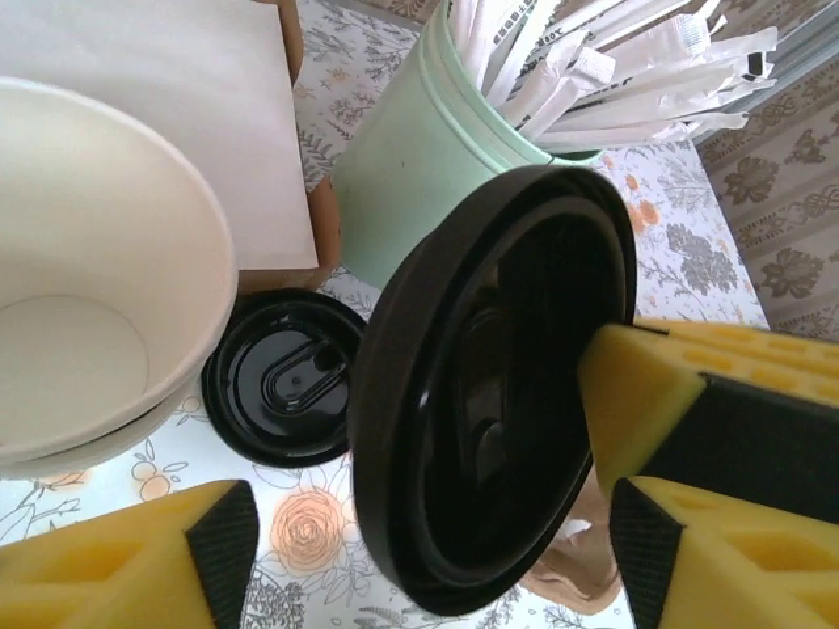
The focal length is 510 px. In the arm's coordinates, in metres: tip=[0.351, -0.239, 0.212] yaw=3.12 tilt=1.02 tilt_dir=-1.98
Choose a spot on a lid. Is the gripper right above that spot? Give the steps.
Lid: at (469, 438)
Where the gripper would land: (219, 541)
Error right in the picture ≈ 0.022 m
Error up in the picture ≈ 0.017 m
Picture right, in the arm's axes = (cos(yaw), sin(yaw)) = (cos(3.12), sin(3.12)) = (-1.000, 0.022)
Picture up, in the arm's axes = (-sin(yaw), cos(yaw)) = (-0.022, -1.000)
Move = error right · picture right + error up · picture up = 0.022 · (-1.000, 0.022) + 0.017 · (-0.022, -1.000) = (-0.022, -0.017) m
New position = tip + move = (0.351, -0.239) + (-0.022, -0.017) = (0.329, -0.256) m
Length of the move = √((-0.022)² + (-0.017)²) = 0.028 m
Lined up (within 0.02 m)? 0.028 ≥ 0.02, so no
